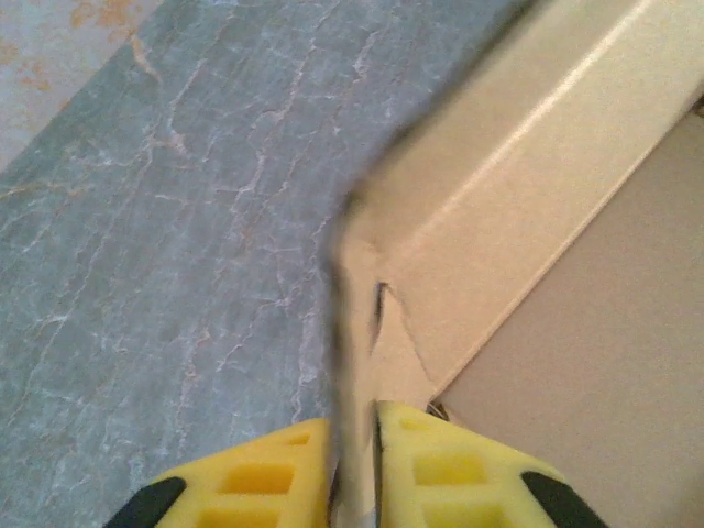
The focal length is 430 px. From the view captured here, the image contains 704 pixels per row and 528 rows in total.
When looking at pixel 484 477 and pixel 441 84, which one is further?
pixel 441 84

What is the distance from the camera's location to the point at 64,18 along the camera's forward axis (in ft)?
0.890

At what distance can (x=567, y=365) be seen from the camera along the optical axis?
26.1 centimetres

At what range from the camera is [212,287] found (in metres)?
0.276

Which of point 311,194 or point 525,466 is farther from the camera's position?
point 311,194

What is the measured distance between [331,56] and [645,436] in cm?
31.8

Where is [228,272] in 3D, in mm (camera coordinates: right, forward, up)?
(-76, 278, -5)

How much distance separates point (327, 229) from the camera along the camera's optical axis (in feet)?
0.932

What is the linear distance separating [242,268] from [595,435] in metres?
0.237

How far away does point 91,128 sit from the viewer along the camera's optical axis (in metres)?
0.301

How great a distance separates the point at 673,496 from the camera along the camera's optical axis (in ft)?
0.801

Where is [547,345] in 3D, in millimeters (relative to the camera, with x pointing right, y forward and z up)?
(123, 264, -50)

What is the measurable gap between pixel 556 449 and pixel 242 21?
0.357 m

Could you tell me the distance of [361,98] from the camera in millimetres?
304

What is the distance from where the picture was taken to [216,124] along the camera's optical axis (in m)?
0.300

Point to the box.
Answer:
(528, 177)

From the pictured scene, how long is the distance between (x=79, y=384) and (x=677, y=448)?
359 millimetres

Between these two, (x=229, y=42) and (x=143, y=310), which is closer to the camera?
(x=143, y=310)
